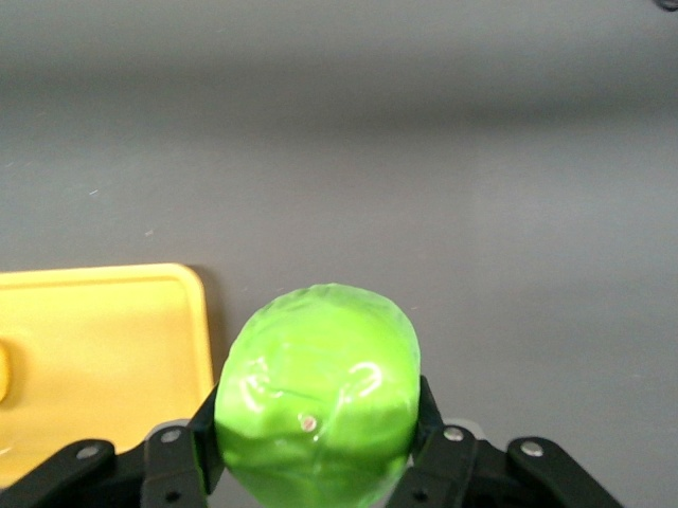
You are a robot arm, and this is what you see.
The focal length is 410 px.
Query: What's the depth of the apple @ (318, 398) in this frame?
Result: Approximately 12.2 centimetres.
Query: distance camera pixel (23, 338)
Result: 50.7 centimetres, roughly.
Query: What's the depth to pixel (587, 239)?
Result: Roughly 49.1 centimetres.
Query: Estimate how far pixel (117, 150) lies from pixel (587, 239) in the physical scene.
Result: Looks like 57.3 centimetres.
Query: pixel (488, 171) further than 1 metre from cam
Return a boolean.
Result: False
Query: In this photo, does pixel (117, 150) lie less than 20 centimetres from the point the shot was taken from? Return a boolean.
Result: False
